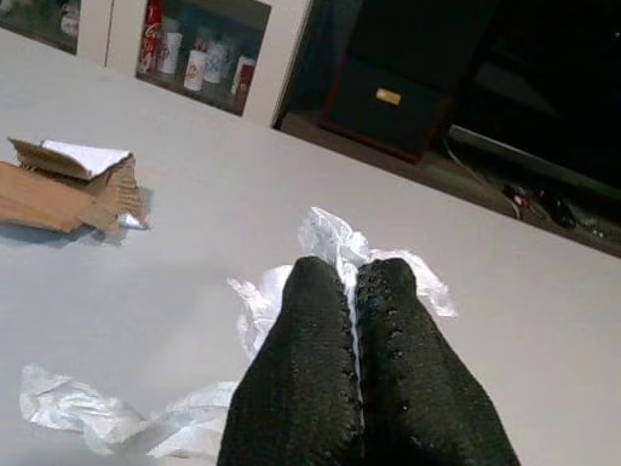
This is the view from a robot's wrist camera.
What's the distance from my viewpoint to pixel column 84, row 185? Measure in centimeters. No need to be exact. ~34 centimeters
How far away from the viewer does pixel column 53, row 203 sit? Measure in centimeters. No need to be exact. ~31 centimeters
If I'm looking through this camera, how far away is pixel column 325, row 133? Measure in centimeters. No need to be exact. ~104 centimeters
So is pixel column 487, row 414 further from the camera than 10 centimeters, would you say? no
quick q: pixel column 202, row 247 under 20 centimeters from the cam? no
